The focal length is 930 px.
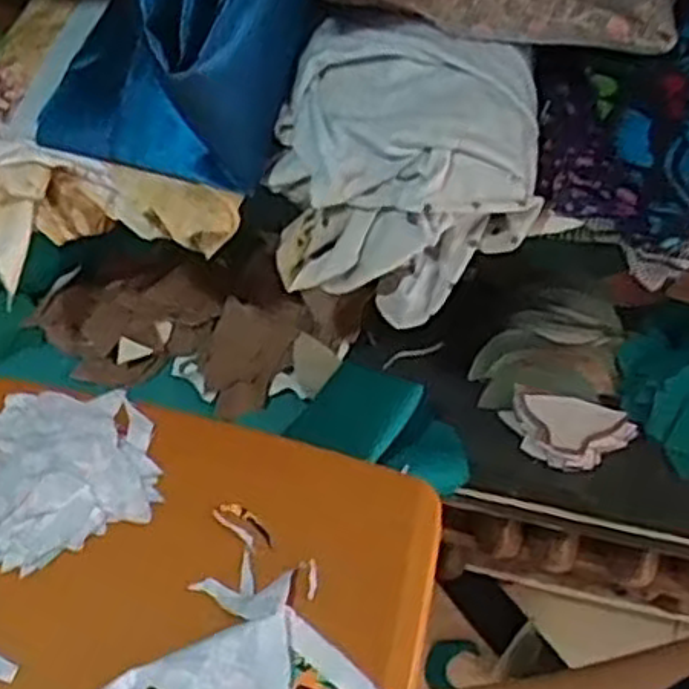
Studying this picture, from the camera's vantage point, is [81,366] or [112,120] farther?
[81,366]

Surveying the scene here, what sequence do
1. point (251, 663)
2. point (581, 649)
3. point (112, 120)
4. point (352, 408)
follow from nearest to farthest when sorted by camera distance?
point (251, 663) → point (112, 120) → point (352, 408) → point (581, 649)

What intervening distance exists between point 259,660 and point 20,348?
1.558 ft

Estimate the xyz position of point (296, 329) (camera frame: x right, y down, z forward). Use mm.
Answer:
(-50, -13, 929)

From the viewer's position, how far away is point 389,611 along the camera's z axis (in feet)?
2.308

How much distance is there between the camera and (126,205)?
718 mm

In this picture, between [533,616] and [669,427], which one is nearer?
[669,427]

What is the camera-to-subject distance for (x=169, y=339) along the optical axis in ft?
3.116

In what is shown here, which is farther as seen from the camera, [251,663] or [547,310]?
[547,310]

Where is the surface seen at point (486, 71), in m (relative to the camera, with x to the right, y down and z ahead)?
(0.098, -0.192, 0.678)

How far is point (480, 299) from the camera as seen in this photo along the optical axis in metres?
0.923

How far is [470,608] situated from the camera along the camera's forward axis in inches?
53.57

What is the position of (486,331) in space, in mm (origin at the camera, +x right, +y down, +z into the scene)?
(134, -11, 908)

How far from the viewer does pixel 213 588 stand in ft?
2.199

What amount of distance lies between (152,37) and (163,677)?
1.385 feet

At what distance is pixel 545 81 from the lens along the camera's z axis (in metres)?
0.725

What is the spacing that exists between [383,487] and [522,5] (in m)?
0.362

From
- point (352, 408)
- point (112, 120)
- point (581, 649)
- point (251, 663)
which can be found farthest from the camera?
point (581, 649)

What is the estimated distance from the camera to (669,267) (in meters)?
0.687

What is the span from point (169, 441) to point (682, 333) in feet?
1.663

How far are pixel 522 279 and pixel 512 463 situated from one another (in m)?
0.192

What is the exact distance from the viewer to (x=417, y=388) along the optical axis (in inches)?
31.52

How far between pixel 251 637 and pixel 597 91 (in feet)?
1.525
